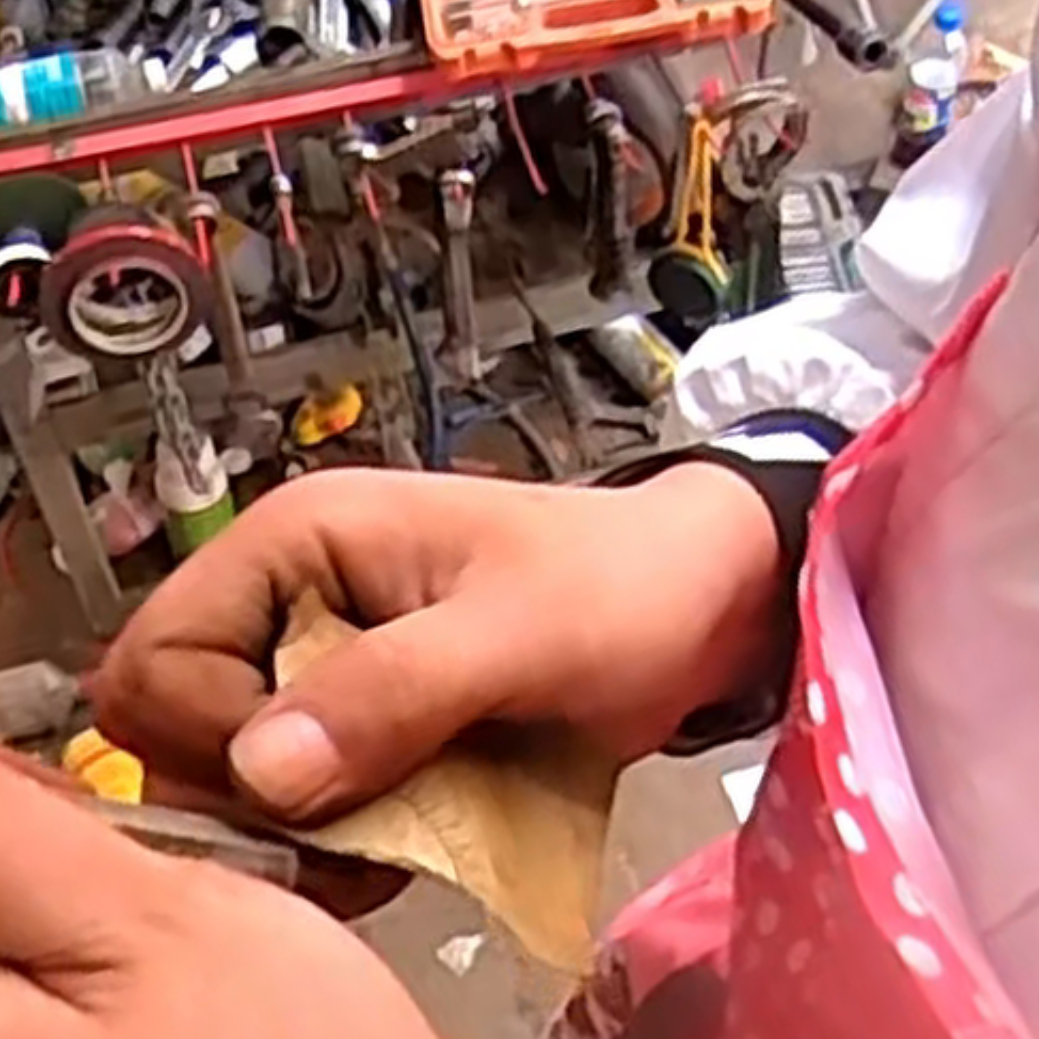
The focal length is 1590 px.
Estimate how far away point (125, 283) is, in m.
1.111
